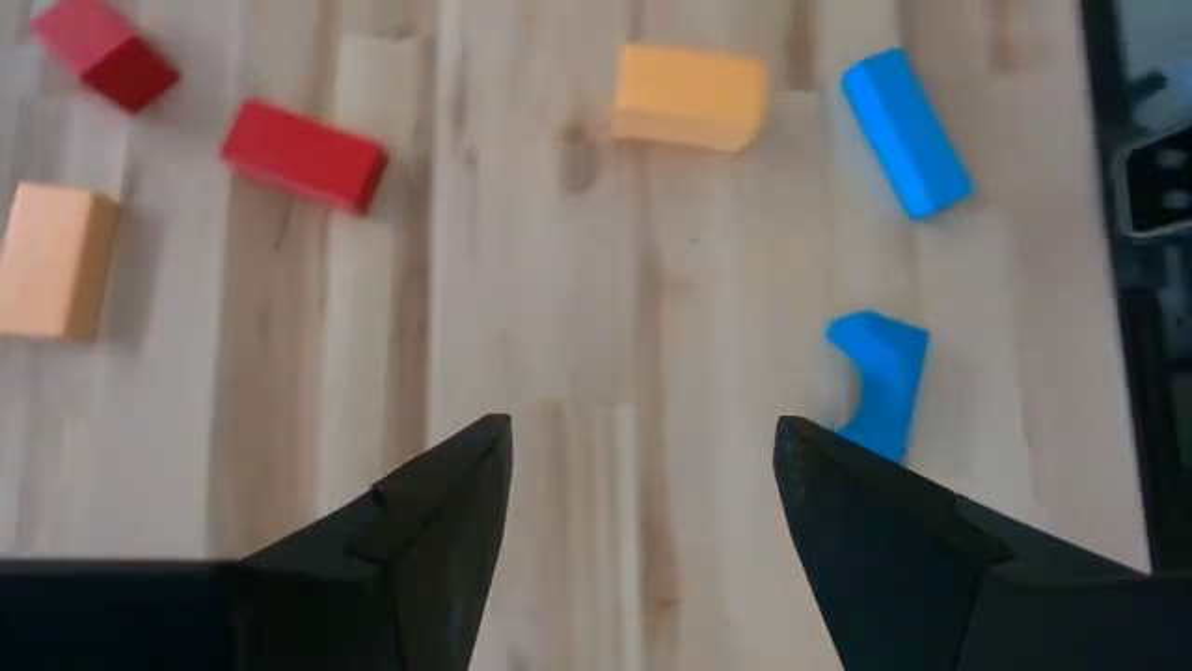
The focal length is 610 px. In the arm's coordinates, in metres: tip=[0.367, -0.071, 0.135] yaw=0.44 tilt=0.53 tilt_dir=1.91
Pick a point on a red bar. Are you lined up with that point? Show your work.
Red bar: pixel (302, 153)
Spot straight below the gripper: (606, 448)
Offset right in the image ≈ -0.127 m
Offset up in the image ≈ 0.120 m
Image right, in the arm's axes = (cos(yaw), sin(yaw)) = (cos(0.44), sin(0.44)) = (0.905, 0.426)
Image up, in the arm's axes = (-sin(yaw), cos(yaw)) = (-0.426, 0.905)
Move = offset right × image right + offset up × image up = -0.127 × (0.905, 0.426) + 0.120 × (-0.426, 0.905) = (-0.166, 0.054) m
Goal = tip + move = (0.367, -0.071) + (-0.166, 0.054) = (0.201, -0.017) m
Length of the move = √((-0.166)² + 0.054²) = 0.175 m
Lined up (within 0.02 m)? 0.175 ≥ 0.02, so no
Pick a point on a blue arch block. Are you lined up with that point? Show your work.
Blue arch block: pixel (878, 379)
Spot straight below the gripper: (606, 448)
Offset right in the image ≈ 0.113 m
Offset up in the image ≈ 0.029 m
Image right, in the arm's axes = (cos(yaw), sin(yaw)) = (cos(0.44), sin(0.44)) = (0.905, 0.426)
Image up, in the arm's axes = (-sin(yaw), cos(yaw)) = (-0.426, 0.905)
Move = offset right × image right + offset up × image up = 0.113 × (0.905, 0.426) + 0.029 × (-0.426, 0.905) = (0.090, 0.074) m
Goal = tip + move = (0.367, -0.071) + (0.090, 0.074) = (0.457, 0.003) m
Length of the move = √(0.090² + 0.074²) = 0.117 m
Lined up (within 0.02 m)? 0.117 ≥ 0.02, so no
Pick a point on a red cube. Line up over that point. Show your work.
Red cube: pixel (105, 53)
Spot straight below the gripper: (606, 448)
Offset right in the image ≈ -0.198 m
Offset up in the image ≈ 0.152 m
Image right, in the arm's axes = (cos(yaw), sin(yaw)) = (cos(0.44), sin(0.44)) = (0.905, 0.426)
Image up, in the arm's axes = (-sin(yaw), cos(yaw)) = (-0.426, 0.905)
Move = offset right × image right + offset up × image up = -0.198 × (0.905, 0.426) + 0.152 × (-0.426, 0.905) = (-0.244, 0.053) m
Goal = tip + move = (0.367, -0.071) + (-0.244, 0.053) = (0.123, -0.018) m
Length of the move = √((-0.244)² + 0.053²) = 0.250 m
Lined up already (within 0.02 m)? 0.250 ≥ 0.02, so no
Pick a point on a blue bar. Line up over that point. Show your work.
Blue bar: pixel (906, 129)
Spot straight below the gripper: (606, 448)
Offset right in the image ≈ 0.133 m
Offset up in the image ≈ 0.139 m
Image right, in the arm's axes = (cos(yaw), sin(yaw)) = (cos(0.44), sin(0.44)) = (0.905, 0.426)
Image up, in the arm's axes = (-sin(yaw), cos(yaw)) = (-0.426, 0.905)
Move = offset right × image right + offset up × image up = 0.133 × (0.905, 0.426) + 0.139 × (-0.426, 0.905) = (0.061, 0.182) m
Goal = tip + move = (0.367, -0.071) + (0.061, 0.182) = (0.428, 0.111) m
Length of the move = √(0.061² + 0.182²) = 0.192 m
Lined up already (within 0.02 m)? 0.192 ≥ 0.02, so no
